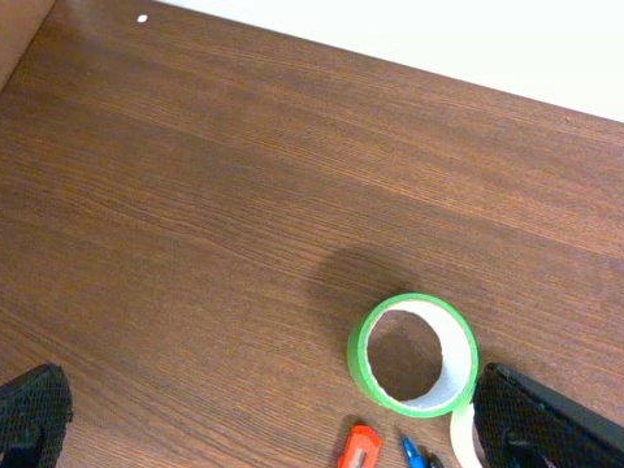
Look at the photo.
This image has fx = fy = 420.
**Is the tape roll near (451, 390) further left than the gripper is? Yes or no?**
No.

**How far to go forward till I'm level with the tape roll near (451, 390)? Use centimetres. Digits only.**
16

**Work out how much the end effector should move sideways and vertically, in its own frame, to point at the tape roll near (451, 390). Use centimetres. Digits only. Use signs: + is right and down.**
13, 17

